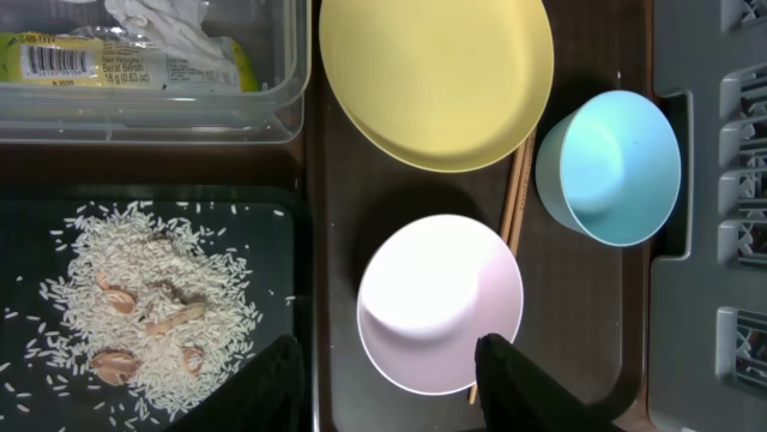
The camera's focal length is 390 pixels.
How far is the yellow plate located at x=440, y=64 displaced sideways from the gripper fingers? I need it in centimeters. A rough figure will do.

Roughly 4 cm right.

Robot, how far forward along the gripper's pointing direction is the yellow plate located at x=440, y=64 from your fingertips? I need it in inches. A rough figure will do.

About 10 in.

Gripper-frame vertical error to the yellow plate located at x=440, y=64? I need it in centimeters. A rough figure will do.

It's 5 cm up.

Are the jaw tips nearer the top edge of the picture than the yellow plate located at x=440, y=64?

No.

